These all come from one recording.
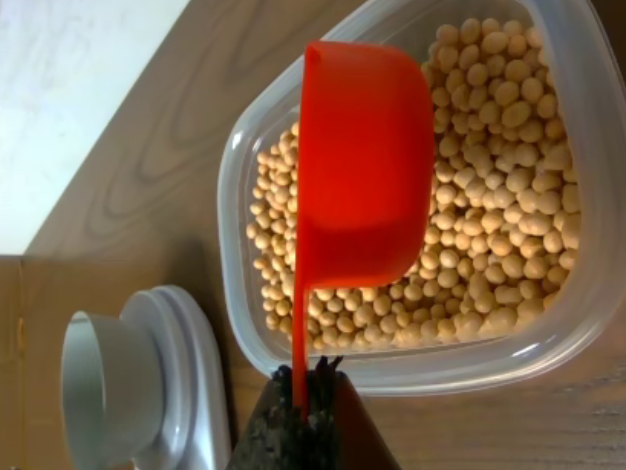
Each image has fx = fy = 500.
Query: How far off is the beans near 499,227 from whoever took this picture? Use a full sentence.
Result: The distance from the camera to the beans near 499,227 comes out to 0.155 metres.
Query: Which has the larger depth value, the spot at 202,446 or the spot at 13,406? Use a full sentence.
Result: Of the pair the spot at 202,446 and the spot at 13,406, the one farther out is the spot at 13,406.
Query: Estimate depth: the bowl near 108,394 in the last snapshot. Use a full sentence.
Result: Seen from the camera, the bowl near 108,394 in the last snapshot lies at a depth of 0.312 metres.
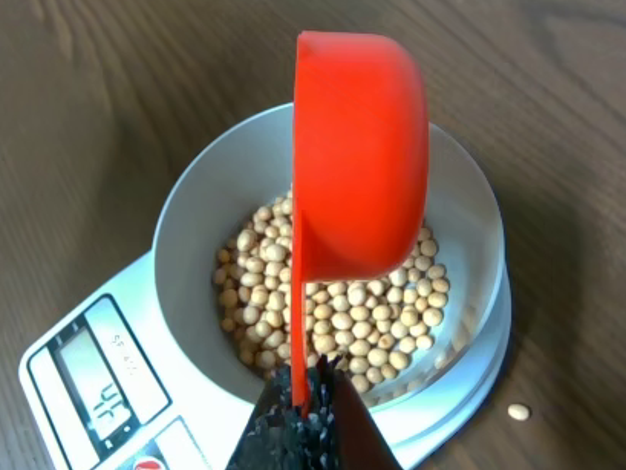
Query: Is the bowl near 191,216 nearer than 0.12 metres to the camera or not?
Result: no
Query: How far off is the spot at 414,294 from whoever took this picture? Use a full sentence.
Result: In this image, the depth of the spot at 414,294 is roughly 0.194 metres.
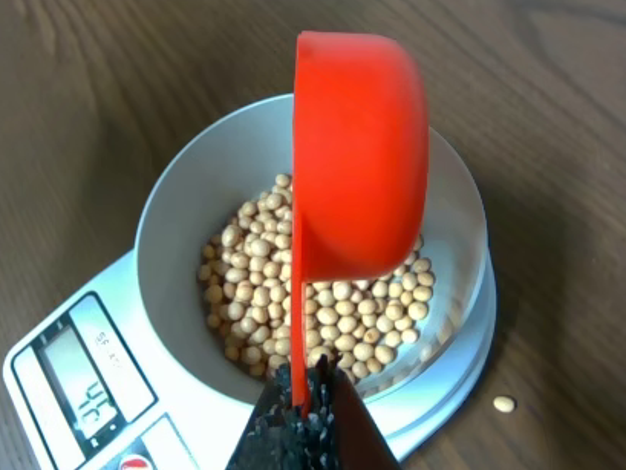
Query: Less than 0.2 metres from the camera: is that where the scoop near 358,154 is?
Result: yes
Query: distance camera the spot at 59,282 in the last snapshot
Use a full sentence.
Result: Looking through the camera, the spot at 59,282 in the last snapshot is about 0.269 metres away.
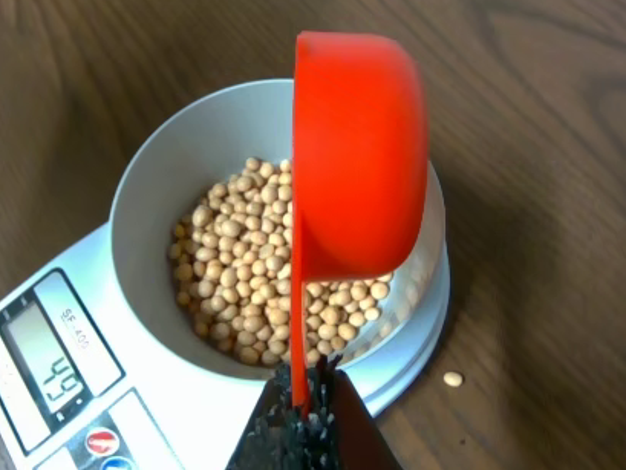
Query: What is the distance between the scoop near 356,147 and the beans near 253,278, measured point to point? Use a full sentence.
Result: The distance of the scoop near 356,147 from the beans near 253,278 is about 0.110 metres.
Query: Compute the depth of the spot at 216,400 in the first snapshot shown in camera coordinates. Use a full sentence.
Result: Looking through the camera, the spot at 216,400 in the first snapshot shown is about 0.342 metres away.
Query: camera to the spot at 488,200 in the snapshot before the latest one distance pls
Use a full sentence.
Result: Relative to the camera, the spot at 488,200 in the snapshot before the latest one sits at a depth of 0.257 metres.
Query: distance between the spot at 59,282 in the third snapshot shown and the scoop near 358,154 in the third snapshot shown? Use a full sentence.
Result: The distance separating the spot at 59,282 in the third snapshot shown and the scoop near 358,154 in the third snapshot shown is roughly 0.230 metres.
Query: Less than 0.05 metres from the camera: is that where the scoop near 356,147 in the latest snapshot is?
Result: no
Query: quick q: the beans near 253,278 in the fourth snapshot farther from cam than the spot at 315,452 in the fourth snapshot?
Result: yes
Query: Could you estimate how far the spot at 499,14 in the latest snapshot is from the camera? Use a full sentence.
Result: In camera coordinates, the spot at 499,14 in the latest snapshot has a depth of 0.324 metres.
